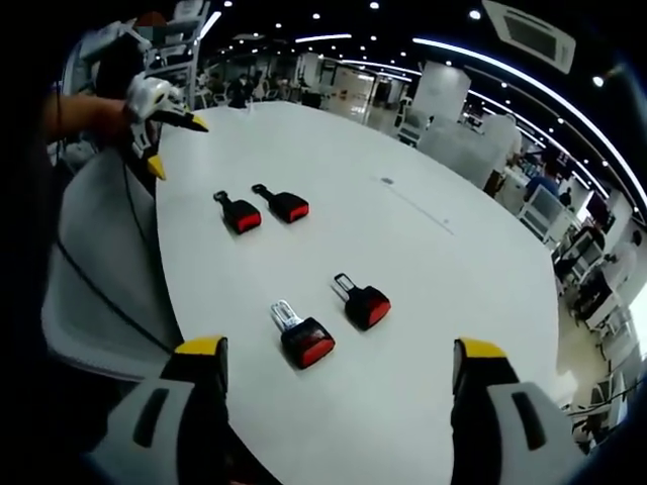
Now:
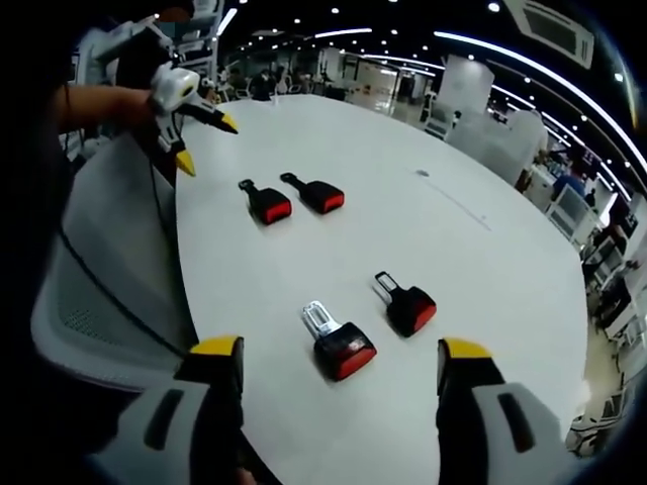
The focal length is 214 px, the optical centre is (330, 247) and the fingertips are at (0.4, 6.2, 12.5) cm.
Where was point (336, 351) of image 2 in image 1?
[300, 342]
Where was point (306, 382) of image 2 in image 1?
[276, 371]
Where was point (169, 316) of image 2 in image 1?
[153, 313]
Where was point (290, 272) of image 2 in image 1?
[260, 275]
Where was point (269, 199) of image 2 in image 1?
[241, 210]
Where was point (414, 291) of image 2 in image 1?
[370, 290]
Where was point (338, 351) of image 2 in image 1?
[301, 342]
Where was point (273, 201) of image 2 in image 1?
[244, 212]
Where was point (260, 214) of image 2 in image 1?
[233, 224]
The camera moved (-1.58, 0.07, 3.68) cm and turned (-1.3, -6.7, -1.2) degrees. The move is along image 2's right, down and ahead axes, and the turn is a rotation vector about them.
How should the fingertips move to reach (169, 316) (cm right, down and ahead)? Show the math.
Match in image 1: (153, 313)
Lens distortion: too large to triangulate
Estimated depth ≈ 18.9 cm
Right of the camera ≈ -18.9 cm
Down from the camera ≈ 8.1 cm
From the fingertips = (right, down, depth) − fingertips = (-18.9, 8.1, 18.9) − (0.4, 6.2, 12.5) = (-19.3, 1.9, 6.4) cm
Between the fingers? no
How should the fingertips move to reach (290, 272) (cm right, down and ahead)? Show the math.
Match in image 1: (260, 275)
Lens distortion: small
With the camera's turn undone = (260, 275) rotated by (1.3, 6.7, 1.2) degrees = (286, 268)
Parallax in x = 286 − 290 = -4 px, too small to triangulate
Estimated depth ≈ 26.6 cm
Right of the camera = (x − centre x) × depth / focal length = (290 − 330) × 26.6 / 214 = -5.0 cm
Down from the camera = (y − centre y) × depth / focal length = (272 − 247) × 26.6 / 214 = 3.1 cm
From the fingertips = (right, down, depth) − fingertips = (-5.0, 3.1, 26.6) − (0.4, 6.2, 12.5) = (-5.4, -3.1, 14.1) cm
Between the fingers? no
